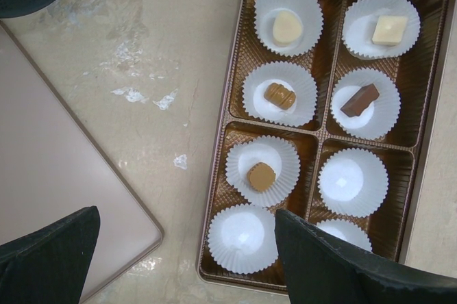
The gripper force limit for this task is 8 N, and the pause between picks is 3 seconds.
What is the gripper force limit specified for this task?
8 N

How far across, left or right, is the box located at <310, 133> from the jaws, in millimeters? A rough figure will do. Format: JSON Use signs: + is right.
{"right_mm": 114}

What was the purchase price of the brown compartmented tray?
The price of the tray cannot be determined from the photo.

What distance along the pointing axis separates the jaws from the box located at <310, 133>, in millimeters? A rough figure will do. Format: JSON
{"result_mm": 133}

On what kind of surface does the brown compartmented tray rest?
A beige surface with whitish marks

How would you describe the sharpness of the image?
Slightly soft and grainy

